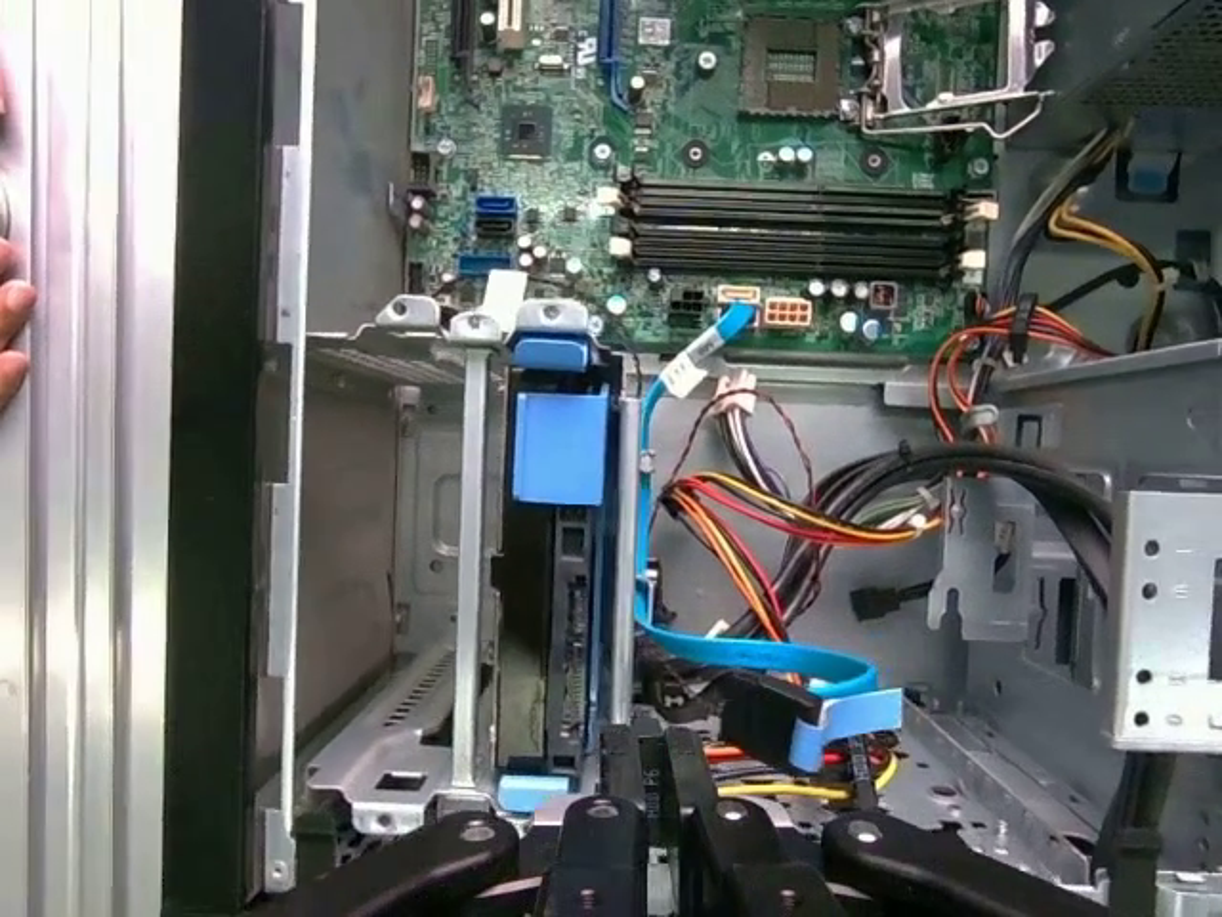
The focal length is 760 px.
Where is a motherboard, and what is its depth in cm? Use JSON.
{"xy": [663, 157], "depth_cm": 31.7}
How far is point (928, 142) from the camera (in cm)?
31.4
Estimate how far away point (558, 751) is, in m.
0.186
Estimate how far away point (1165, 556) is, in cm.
17.3
